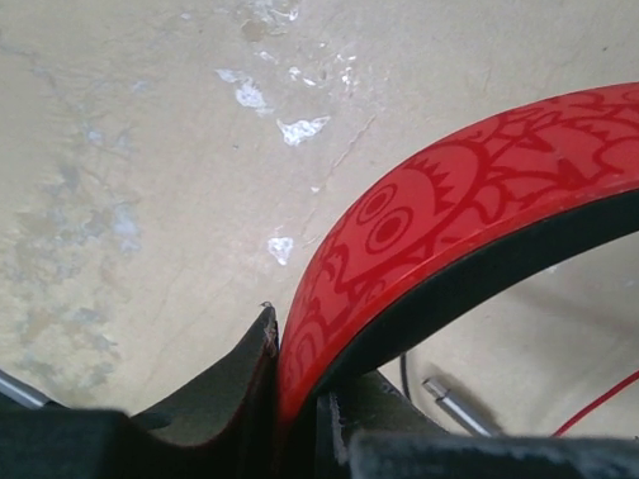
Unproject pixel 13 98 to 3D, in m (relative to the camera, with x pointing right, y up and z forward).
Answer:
(-0.206, 0.095, 0.368)

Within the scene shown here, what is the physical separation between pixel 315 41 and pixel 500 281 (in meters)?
0.24

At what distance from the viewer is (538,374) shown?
0.972 feet

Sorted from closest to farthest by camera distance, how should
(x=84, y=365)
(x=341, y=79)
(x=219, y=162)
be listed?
1. (x=341, y=79)
2. (x=219, y=162)
3. (x=84, y=365)

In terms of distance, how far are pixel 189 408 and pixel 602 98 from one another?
0.08 m

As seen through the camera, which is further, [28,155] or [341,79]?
[28,155]

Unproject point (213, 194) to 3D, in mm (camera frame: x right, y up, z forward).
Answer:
(-65, 28, 336)

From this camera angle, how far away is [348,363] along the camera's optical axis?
3.55 inches

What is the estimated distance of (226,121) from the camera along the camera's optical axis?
324mm

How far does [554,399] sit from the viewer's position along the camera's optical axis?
29.6cm

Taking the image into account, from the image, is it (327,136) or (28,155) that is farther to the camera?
(28,155)

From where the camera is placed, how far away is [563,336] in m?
0.29

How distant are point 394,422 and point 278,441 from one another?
0.03 m

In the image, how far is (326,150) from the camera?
30.9 cm

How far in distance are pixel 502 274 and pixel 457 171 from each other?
0.02 m

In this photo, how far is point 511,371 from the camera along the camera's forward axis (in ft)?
0.99

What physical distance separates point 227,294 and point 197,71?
137mm

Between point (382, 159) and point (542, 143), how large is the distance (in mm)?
222

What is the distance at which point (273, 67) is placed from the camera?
1.015 ft

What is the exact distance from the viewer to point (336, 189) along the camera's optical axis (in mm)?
312

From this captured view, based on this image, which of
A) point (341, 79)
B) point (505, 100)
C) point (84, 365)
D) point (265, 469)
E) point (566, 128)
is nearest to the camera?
point (566, 128)

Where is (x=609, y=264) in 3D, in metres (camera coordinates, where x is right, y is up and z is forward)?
(0.149, -0.013, 0.274)

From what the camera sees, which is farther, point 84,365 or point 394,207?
point 84,365
